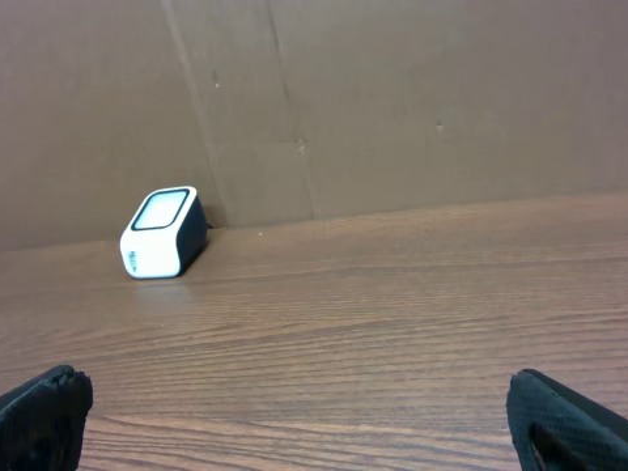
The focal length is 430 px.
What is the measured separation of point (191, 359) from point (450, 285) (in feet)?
0.88

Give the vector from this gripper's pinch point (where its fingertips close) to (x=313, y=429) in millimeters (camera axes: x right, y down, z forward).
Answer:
(1, 108, 217)

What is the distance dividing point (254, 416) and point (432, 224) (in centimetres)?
34.6

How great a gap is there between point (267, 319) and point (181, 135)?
352mm

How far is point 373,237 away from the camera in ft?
1.86

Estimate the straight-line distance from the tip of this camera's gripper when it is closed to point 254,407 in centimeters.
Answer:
27.0

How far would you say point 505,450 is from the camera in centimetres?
26.9

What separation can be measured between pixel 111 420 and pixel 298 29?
0.49m

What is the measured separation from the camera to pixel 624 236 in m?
0.46

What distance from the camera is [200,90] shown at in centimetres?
60.9

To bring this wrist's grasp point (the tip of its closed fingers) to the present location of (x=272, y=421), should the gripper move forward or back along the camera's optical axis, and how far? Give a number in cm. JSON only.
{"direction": "forward", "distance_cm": 23.0}

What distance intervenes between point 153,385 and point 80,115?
493mm

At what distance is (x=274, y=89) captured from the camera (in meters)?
0.59

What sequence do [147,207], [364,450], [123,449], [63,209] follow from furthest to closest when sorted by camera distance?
1. [63,209]
2. [147,207]
3. [123,449]
4. [364,450]

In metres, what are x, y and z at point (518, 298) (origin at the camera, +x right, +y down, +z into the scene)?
(0.191, 0.059, 0.397)

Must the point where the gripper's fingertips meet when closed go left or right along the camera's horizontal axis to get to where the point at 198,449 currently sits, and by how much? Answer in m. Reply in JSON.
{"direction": "left", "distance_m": 0.084}

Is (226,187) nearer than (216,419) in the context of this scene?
No

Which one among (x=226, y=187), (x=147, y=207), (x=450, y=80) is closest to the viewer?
(x=450, y=80)

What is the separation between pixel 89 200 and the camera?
2.454ft

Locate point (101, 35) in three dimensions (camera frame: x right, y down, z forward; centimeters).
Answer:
(-30.9, -29.0, 60.4)

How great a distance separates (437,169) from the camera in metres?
0.59

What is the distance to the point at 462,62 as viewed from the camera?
52.2cm

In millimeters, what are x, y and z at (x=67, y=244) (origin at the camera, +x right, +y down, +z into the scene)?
(-471, 16, 797)

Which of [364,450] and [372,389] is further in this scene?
[372,389]

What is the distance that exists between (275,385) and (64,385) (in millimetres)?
289

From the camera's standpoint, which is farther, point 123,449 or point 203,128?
point 203,128

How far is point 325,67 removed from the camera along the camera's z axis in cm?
55.9
